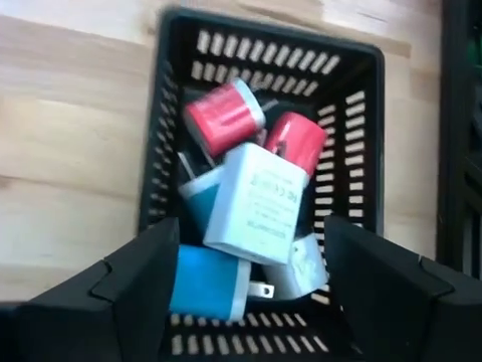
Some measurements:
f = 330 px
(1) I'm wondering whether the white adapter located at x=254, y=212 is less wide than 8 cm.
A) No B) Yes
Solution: B
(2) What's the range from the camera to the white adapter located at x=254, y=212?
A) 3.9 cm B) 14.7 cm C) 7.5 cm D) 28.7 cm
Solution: B
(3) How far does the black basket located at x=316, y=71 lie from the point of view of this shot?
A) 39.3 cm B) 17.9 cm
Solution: B
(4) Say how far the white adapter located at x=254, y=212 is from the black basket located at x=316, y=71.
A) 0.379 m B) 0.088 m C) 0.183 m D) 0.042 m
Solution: B
